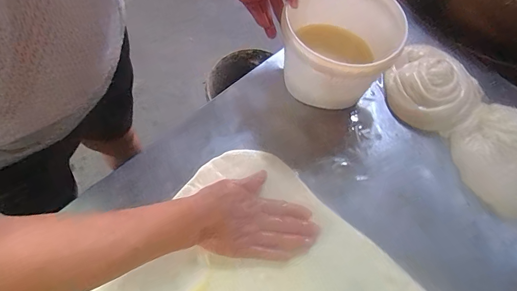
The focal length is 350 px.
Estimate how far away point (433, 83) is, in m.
0.60
